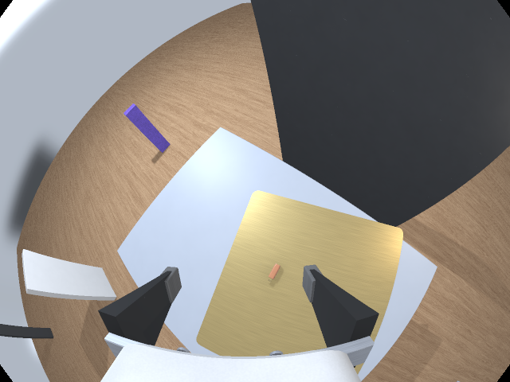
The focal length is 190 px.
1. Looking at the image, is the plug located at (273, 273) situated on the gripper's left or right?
right
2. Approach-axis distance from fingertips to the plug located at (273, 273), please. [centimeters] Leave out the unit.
23.3
